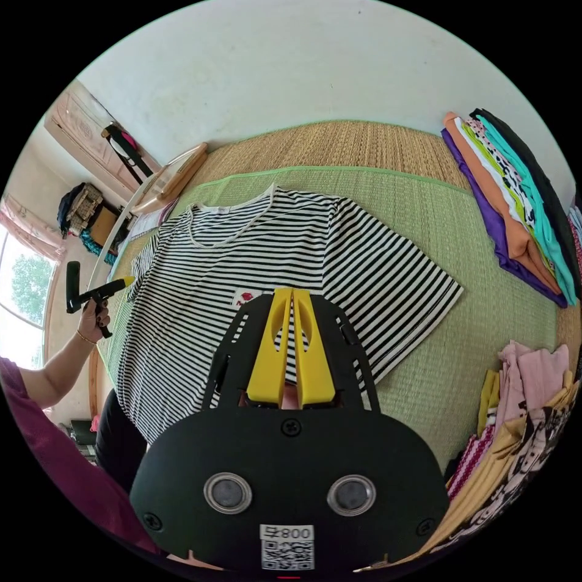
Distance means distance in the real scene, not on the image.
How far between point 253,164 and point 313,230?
0.350 meters

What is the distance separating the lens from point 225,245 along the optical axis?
1.121 feet

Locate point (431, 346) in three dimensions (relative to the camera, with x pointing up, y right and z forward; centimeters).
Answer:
(-7.2, 18.7, 17.4)

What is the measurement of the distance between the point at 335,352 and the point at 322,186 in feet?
1.136

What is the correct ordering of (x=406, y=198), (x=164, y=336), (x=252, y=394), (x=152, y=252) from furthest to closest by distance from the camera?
(x=152, y=252), (x=164, y=336), (x=406, y=198), (x=252, y=394)

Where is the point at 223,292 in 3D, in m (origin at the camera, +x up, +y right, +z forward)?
(-0.003, -0.127, 0.305)

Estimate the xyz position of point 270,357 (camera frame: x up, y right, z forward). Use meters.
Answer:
(-0.030, -0.009, 0.072)

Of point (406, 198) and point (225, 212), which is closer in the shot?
point (406, 198)

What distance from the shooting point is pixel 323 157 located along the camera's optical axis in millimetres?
347

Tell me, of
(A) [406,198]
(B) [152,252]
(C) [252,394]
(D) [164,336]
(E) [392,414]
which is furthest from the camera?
(B) [152,252]

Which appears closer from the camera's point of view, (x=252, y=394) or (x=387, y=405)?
(x=252, y=394)

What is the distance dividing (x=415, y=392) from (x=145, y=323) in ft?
1.995

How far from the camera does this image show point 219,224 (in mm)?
373

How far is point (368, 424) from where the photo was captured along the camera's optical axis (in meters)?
0.043

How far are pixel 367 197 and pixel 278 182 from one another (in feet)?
0.675

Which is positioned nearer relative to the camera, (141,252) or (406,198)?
(406,198)

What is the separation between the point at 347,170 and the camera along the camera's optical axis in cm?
30.7

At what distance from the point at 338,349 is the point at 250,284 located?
9.29 inches

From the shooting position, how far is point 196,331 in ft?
0.977

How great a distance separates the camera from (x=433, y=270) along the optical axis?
0.654ft

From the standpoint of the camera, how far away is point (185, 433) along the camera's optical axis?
3.7 cm

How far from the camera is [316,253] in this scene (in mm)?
268

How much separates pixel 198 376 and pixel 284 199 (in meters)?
0.381
